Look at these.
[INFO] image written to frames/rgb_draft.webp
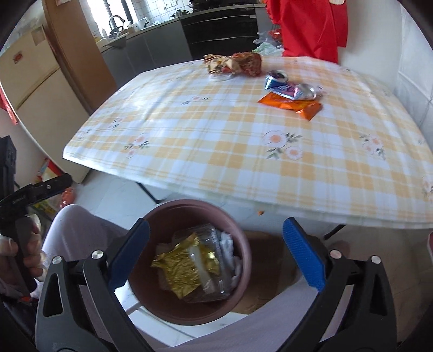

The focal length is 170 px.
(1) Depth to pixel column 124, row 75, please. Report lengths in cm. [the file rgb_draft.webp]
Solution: 125.1 centimetres
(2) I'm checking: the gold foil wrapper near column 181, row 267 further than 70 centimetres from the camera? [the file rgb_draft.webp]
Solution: No
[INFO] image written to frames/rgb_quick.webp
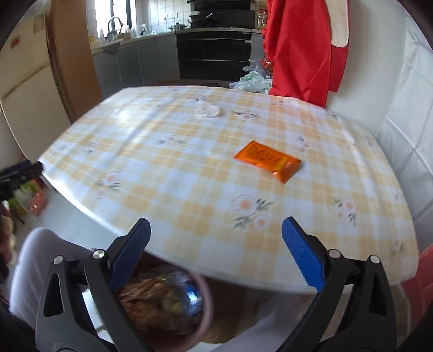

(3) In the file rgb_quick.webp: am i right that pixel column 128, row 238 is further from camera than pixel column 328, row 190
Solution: No
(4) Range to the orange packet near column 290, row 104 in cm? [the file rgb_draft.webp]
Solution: 28.1 centimetres
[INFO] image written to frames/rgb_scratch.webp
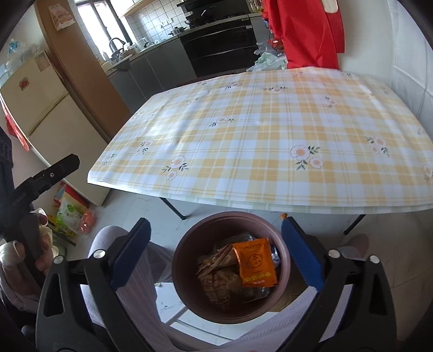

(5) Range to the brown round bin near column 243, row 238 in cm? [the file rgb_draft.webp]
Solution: 28.0 centimetres
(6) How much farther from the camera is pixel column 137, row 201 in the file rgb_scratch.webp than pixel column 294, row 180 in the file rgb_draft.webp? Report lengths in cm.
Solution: 85.6 centimetres
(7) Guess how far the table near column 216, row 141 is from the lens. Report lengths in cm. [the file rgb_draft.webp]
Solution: 27.3 centimetres
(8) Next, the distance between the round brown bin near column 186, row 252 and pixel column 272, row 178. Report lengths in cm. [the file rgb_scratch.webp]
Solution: 27.0 centimetres
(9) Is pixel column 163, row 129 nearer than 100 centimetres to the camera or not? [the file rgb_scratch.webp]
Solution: Yes
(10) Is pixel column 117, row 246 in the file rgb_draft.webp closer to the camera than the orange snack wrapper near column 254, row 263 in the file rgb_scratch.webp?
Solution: Yes
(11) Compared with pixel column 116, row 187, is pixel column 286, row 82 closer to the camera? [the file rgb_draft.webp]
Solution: Yes
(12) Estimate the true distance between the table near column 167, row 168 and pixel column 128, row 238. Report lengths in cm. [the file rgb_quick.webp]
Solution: 24.5 centimetres
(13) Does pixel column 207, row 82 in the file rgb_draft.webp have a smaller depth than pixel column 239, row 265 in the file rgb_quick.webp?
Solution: No
